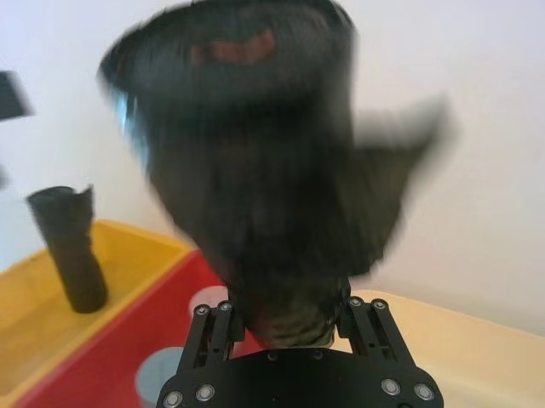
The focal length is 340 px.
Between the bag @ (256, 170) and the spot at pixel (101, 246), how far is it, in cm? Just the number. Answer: 49.8
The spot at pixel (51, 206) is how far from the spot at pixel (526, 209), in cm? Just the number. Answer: 44.5
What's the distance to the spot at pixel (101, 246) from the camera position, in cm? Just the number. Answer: 49.7
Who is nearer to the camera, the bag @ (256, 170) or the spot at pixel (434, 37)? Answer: bag @ (256, 170)
